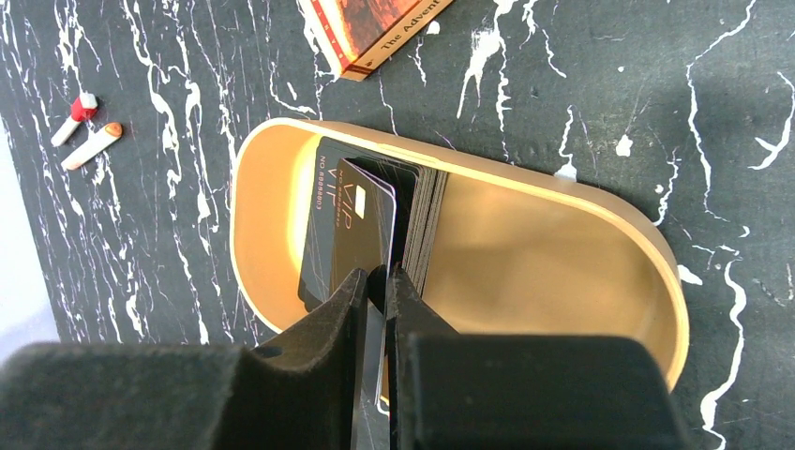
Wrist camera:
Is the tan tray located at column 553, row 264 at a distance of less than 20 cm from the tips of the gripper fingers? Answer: Yes
